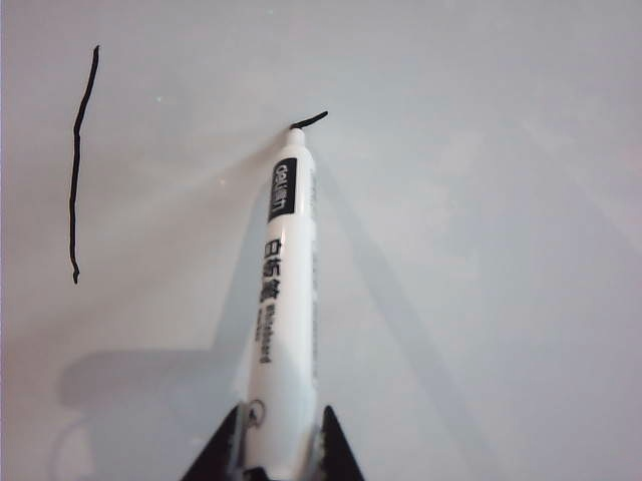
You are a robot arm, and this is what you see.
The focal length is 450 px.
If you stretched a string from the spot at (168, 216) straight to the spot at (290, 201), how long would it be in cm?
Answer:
9.6
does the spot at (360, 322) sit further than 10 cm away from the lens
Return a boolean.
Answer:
true
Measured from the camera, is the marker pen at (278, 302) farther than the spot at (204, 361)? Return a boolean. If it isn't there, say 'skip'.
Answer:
false
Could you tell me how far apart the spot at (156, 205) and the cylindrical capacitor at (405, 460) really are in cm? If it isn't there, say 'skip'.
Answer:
skip
